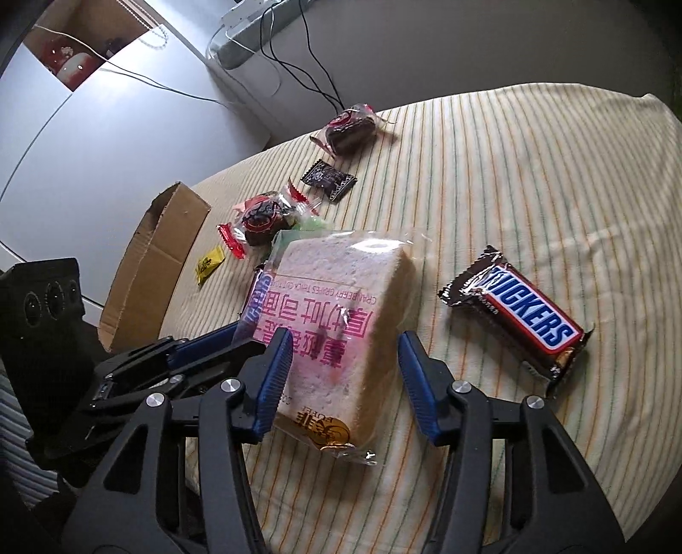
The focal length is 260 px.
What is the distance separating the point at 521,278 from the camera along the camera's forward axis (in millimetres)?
97

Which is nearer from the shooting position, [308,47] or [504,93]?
[504,93]

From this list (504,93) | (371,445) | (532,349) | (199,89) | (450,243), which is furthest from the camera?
(199,89)

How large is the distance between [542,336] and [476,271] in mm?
47

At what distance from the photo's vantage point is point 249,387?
0.250 feet

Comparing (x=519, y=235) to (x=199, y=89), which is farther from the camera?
(x=199, y=89)

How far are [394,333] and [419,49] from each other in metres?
0.537

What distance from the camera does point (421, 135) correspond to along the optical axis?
195mm

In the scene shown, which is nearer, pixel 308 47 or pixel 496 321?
pixel 496 321

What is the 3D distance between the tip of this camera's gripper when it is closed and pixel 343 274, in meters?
0.034

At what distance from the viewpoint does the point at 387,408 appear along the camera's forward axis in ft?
0.380

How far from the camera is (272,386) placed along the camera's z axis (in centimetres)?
8.3

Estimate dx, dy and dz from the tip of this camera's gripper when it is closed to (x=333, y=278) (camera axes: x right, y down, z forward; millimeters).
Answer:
(-6, -32, 1)

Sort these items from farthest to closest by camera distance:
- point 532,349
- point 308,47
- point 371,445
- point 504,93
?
point 308,47
point 504,93
point 371,445
point 532,349

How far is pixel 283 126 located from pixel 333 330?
704 mm

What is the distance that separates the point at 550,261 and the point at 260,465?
21.4cm

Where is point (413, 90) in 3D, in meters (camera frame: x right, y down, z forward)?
(0.153, -0.387, 0.457)

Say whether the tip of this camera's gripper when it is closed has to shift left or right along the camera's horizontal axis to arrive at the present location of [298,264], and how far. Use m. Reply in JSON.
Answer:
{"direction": "left", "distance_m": 0.025}

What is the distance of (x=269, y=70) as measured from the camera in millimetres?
485

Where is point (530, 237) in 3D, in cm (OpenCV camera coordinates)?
(10.3, -1.7, 11.7)

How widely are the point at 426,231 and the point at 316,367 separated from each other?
10.2 centimetres

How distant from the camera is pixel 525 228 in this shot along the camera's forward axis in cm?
12.0

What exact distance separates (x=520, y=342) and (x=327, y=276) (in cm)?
9.6

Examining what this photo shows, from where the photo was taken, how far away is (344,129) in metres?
0.209

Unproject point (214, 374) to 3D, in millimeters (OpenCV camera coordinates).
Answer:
(-60, 49, 105)

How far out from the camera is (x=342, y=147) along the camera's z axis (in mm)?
215

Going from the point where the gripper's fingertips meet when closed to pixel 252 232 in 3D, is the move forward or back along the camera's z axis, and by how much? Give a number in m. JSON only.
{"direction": "forward", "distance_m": 0.074}
